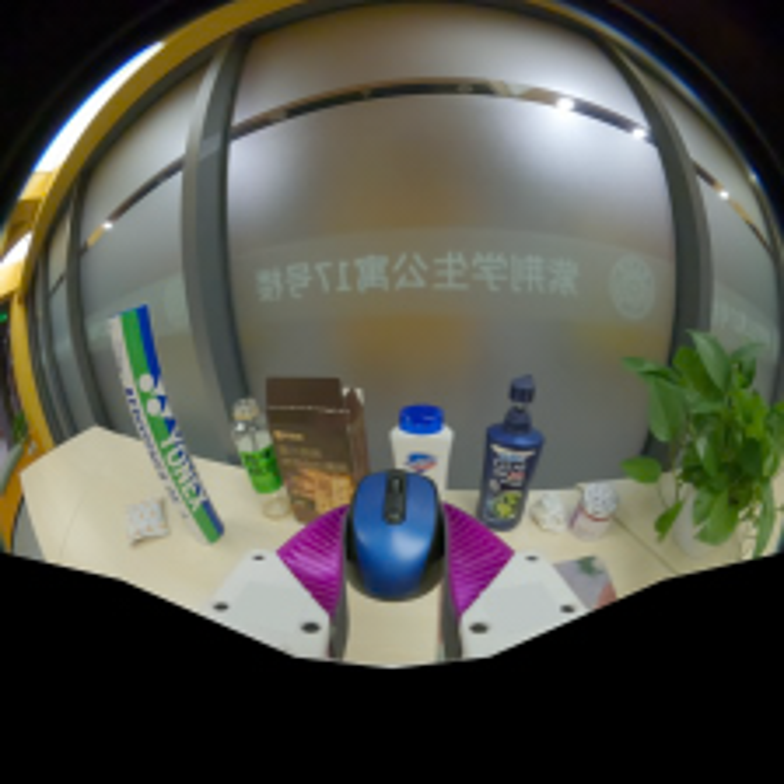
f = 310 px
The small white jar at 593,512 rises 68 mm from the work surface.
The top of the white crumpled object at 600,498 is 69 mm above the work surface.
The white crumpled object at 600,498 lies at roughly 364 mm from the camera.
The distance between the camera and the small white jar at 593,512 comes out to 351 mm.
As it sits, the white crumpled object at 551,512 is 35 mm tall.
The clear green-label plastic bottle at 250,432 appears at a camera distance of 408 mm.
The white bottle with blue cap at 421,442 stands 201 mm high.
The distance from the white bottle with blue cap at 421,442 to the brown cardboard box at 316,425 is 132 mm.
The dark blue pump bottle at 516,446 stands 233 mm high.
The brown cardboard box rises 250 mm from the work surface.
